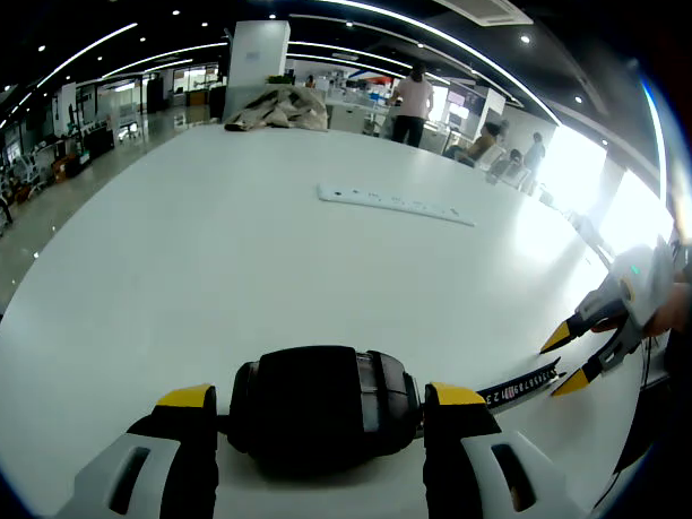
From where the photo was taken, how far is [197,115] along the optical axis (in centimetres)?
380.7

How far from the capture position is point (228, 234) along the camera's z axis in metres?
0.24

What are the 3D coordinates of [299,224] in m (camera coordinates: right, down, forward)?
(-0.056, -0.042, 0.282)

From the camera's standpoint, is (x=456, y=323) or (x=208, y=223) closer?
(x=456, y=323)

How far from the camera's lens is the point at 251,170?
386 millimetres

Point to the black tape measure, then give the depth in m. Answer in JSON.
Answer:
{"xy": [325, 418], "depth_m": 0.059}

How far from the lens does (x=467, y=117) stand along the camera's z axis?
9.473ft

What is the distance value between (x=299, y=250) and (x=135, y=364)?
0.625ft

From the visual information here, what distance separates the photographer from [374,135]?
3002 millimetres

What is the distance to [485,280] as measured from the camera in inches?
11.08

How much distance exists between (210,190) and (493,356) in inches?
16.40

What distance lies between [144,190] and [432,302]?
1.490 feet

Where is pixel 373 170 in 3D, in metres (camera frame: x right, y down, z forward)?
(0.062, -0.195, 0.499)

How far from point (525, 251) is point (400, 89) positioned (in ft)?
9.37

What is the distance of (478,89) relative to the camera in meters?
4.07

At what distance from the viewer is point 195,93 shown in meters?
3.75

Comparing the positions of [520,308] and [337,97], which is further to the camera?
[337,97]

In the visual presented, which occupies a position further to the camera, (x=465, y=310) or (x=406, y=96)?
(x=406, y=96)
